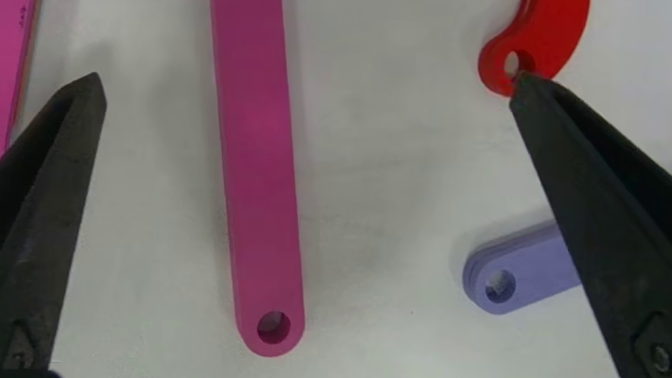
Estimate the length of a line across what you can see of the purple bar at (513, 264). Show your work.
Real size ≈ 2.1 cm
Edges: (503, 238), (529, 304)
Apparent size = √((529 - 503)² + (304 - 238)²) = 71 px
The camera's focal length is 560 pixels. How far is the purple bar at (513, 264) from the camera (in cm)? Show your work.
Depth = focal length · real size / apparent size = 560 · 2.1 / 71 = 16.6 cm
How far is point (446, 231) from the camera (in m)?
0.167
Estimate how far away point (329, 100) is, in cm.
15.8
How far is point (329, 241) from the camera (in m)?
0.160
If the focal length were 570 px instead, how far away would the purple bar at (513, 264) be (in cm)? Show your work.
Depth = focal length · real size / apparent size = 570 · 2.1 / 71 = 16.9 cm
